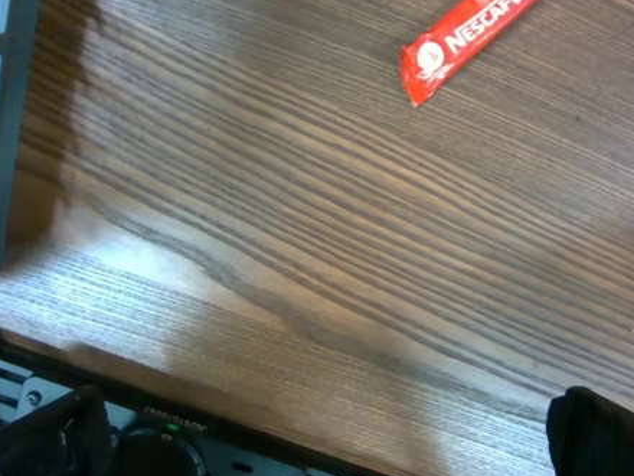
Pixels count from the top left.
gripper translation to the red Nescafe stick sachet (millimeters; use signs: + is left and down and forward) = (-82, -76, 224)
